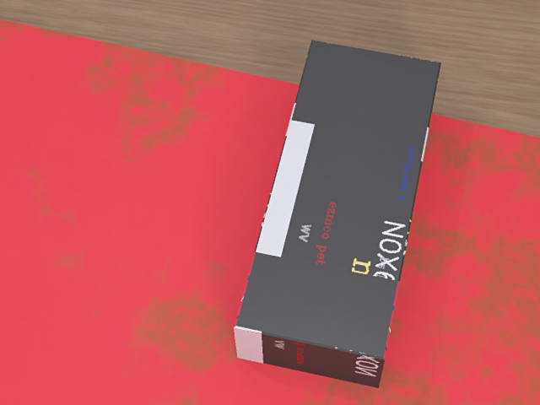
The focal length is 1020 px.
By my estimate, the box near <339, 215> is 0.48 m from the camera.
The depth of the point at <295, 232> is 0.47 m.
The 3D distance between the point at <22, 202> and the box near <339, 215> comes to 0.17 m.
